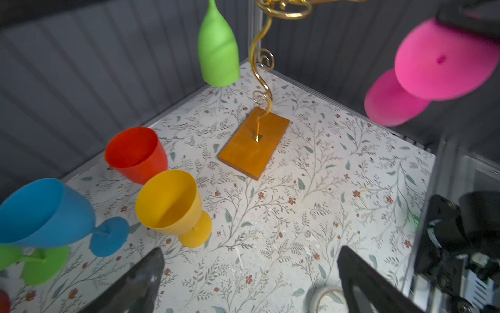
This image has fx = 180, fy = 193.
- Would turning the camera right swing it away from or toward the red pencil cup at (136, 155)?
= away from
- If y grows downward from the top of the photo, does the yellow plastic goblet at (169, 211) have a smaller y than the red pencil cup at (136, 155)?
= no
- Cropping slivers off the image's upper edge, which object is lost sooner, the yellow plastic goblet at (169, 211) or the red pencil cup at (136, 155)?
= the red pencil cup
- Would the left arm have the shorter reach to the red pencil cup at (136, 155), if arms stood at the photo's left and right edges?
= yes
